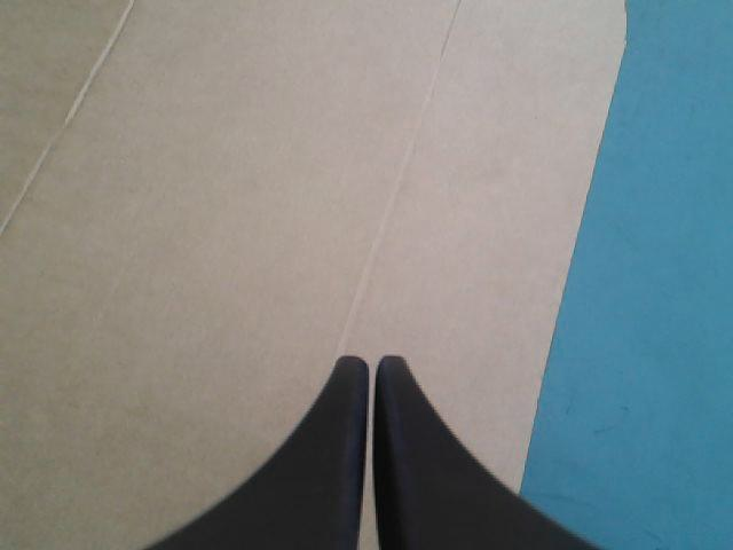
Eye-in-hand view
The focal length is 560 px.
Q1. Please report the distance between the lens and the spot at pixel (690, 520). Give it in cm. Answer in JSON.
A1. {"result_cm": 26.4}

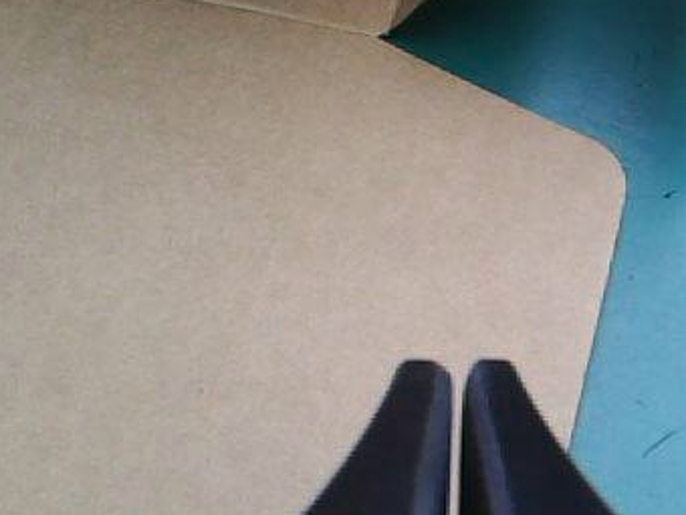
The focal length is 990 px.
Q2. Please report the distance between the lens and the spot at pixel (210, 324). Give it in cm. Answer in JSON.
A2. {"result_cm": 30.5}

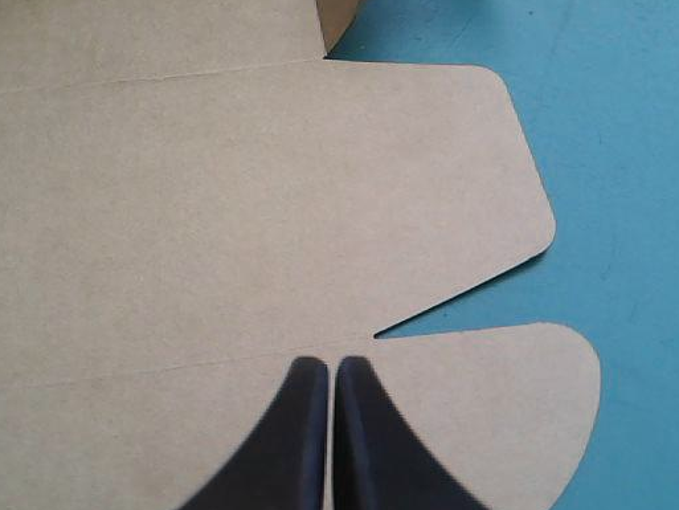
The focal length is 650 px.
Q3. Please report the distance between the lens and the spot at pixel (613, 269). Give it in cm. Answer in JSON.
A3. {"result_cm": 31.8}

